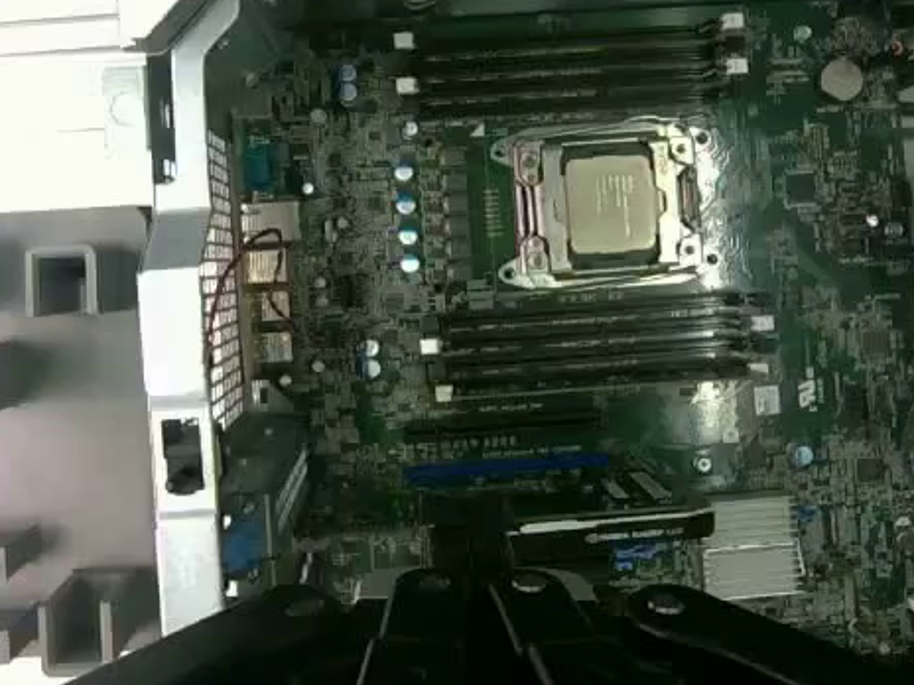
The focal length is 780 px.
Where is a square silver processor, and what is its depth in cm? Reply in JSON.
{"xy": [609, 191], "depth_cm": 35.3}
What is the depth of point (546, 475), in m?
0.342
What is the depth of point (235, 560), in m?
0.228
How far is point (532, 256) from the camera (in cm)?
35.3
